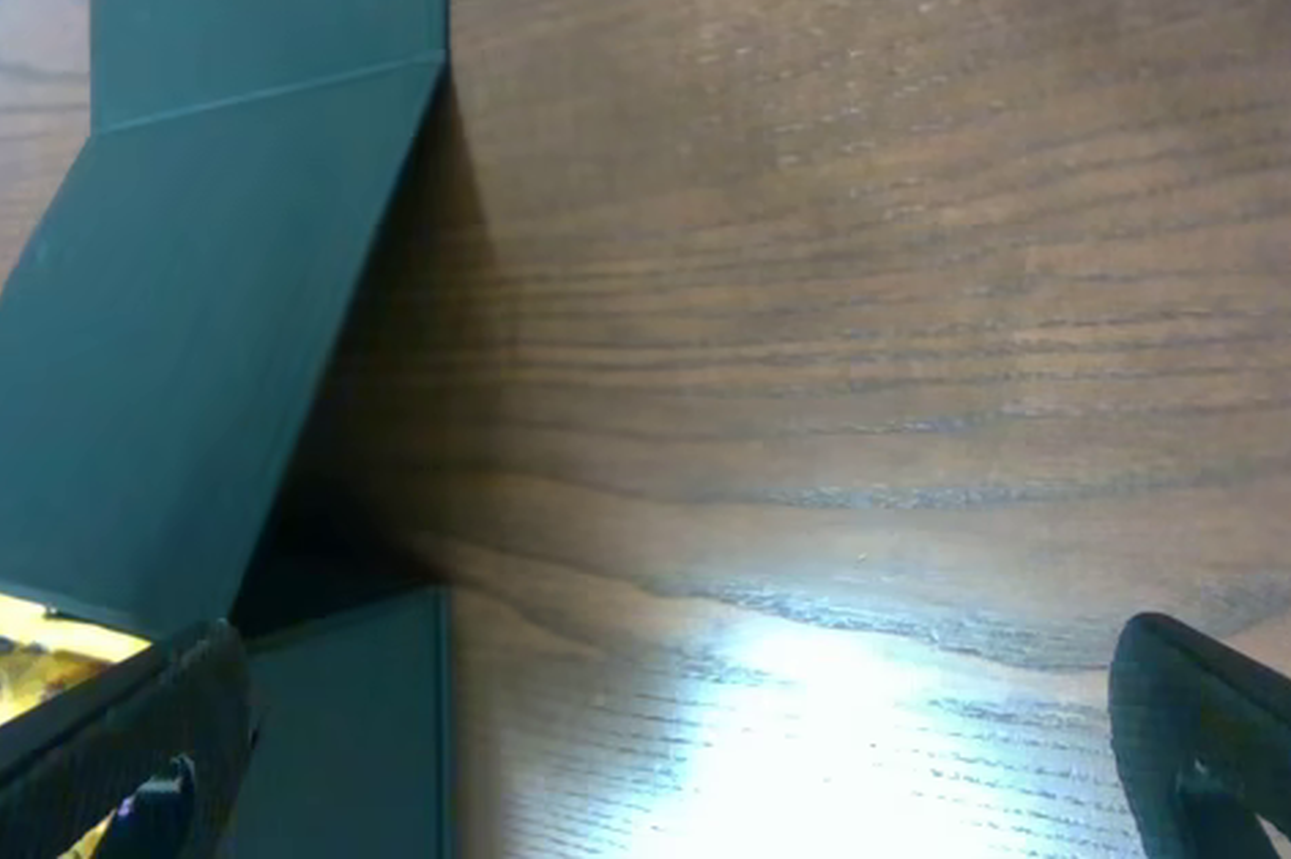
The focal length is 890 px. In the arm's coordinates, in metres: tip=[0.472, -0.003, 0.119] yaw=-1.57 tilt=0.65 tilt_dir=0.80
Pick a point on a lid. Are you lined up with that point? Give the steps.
Lid: pixel (83, 491)
Where the gripper would land if it went straight down: (930, 518)
Error right in the image ≈ -0.230 m
Error up in the image ≈ -0.004 m
Image right, in the arm's axes = (cos(yaw), sin(yaw)) = (cos(-1.57), sin(-1.57)) = (0.001, -1.000)
Image up, in the arm's axes = (-sin(yaw), cos(yaw)) = (1.000, 0.001)
Move = error right × image right + error up × image up = -0.230 × (0.001, -1.000) + (-0.004) × (1.000, 0.001) = (-0.004, 0.230) m
Target = tip + move = (0.472, -0.003) + (-0.004, 0.230) = (0.468, 0.227) m
Distance to move = √((-0.004)² + 0.230²) = 0.230 m
Lined up (within 0.02 m)? 0.230 ≥ 0.02, so no
